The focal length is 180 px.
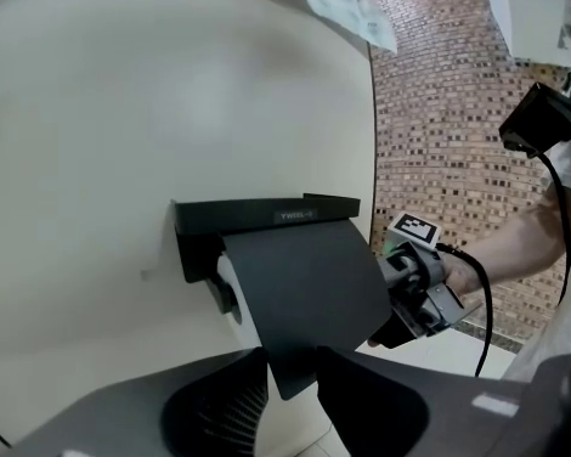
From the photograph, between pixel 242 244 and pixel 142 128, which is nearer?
pixel 242 244

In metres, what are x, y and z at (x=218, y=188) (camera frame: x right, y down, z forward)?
(-0.077, -0.046, 0.205)

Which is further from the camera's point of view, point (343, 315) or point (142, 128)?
point (142, 128)

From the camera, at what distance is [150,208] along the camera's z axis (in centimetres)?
16.5

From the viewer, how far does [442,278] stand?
172 millimetres

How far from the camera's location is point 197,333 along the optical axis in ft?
0.666

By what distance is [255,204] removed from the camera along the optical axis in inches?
4.73

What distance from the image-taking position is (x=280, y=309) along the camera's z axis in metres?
0.102

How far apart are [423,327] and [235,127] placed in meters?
0.337

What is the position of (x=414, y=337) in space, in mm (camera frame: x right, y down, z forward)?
(163, 130, 173)

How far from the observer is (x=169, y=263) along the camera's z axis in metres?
0.181

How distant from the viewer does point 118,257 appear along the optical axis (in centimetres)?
14.9

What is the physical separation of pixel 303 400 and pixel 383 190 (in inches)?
74.79

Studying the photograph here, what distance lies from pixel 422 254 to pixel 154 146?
0.313m

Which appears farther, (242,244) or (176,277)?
(176,277)

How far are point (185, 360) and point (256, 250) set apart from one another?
218 millimetres

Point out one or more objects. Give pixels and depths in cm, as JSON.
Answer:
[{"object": "holder", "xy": [267, 212], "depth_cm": 12.6}]

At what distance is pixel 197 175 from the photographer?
7.47 inches
